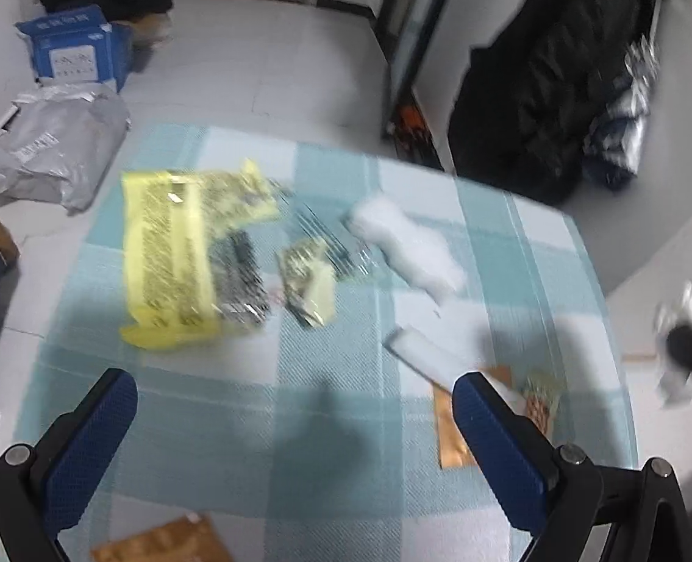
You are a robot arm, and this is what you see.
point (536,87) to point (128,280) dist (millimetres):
493
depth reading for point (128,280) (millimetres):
182
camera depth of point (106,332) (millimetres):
173
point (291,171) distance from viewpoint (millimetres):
277
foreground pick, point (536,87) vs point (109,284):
point (109,284)
